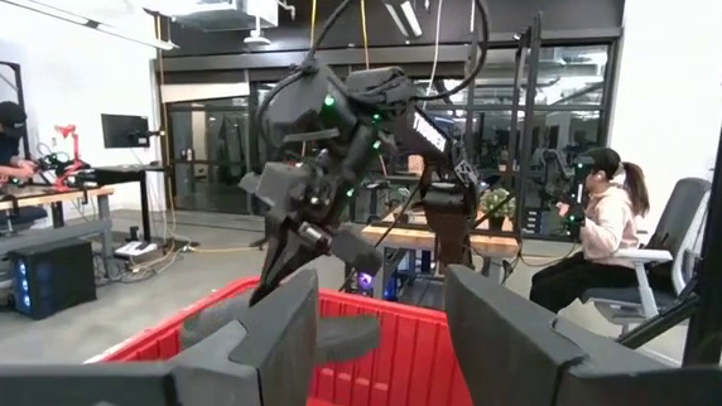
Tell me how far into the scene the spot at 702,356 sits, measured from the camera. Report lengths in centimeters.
66 centimetres
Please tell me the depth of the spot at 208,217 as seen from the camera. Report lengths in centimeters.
561 centimetres
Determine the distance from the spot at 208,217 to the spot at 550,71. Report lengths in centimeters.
468 centimetres
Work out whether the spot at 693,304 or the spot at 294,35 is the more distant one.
The spot at 294,35
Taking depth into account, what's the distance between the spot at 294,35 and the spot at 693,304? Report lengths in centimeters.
501 centimetres
